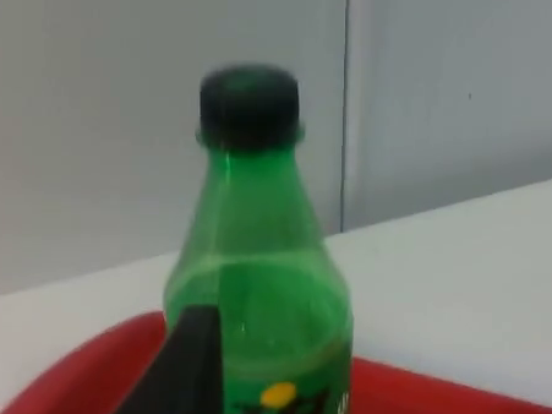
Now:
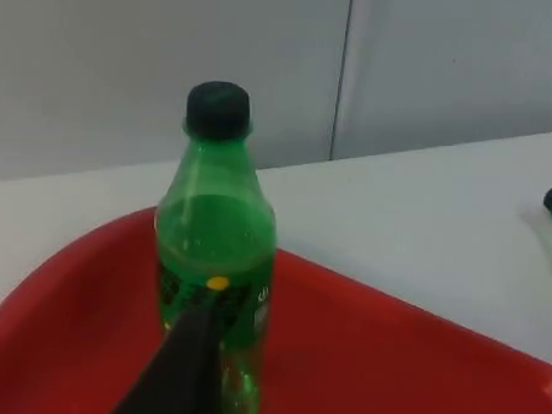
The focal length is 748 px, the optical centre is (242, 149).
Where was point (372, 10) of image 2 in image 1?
[373, 39]
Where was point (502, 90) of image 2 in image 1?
[527, 124]
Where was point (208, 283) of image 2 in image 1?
[263, 397]
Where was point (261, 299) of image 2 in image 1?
[341, 413]
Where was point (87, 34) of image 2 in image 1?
[28, 101]
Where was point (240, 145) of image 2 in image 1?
[288, 158]
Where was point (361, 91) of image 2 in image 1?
[370, 141]
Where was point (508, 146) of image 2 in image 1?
[548, 188]
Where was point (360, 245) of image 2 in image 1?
[412, 328]
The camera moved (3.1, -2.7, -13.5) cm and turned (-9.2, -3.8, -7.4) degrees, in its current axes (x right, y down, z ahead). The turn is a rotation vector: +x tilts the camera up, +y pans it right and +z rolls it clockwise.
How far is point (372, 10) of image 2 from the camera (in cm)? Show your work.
Same point in image 1: (373, 39)
Lens distortion: small
Corrected for the turn = (373, 39) rotated by (9.2, 3.8, 7.4) degrees = (452, -68)
Shift in x = 452 - 372 = 80 px
Pixels from centre = 452 - 242 = 210 px
Depth = (focal length * move right - pixels from centre * move ahead) / shift = (748 * 3.1 - 210 * (-13.5)) / 80 = (2318.8 - (-2835)) / 80 = 5153.8 / 80 = 64.4 cm
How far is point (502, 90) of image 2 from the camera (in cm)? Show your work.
Same point in image 1: (527, 124)
Lens distortion: small
Corrected for the turn = (527, 124) rotated by (9.2, 3.8, 7.4) degrees = (599, 42)
Shift in x = 599 - 502 = 97 px
Pixels from centre = 599 - 242 = 357 px
Depth = (focal length * move right - pixels from centre * move ahead) / shift = (748 * 3.1 - 357 * (-13.5)) / 97 = (2318.8 - (-4819.5)) / 97 = 7138.3 / 97 = 73.6 cm
